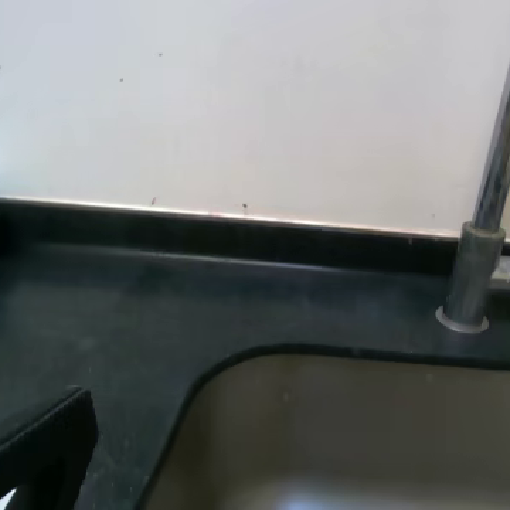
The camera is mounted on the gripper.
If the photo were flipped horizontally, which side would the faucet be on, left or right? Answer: left
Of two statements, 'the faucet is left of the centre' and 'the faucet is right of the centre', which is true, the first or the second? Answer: the second
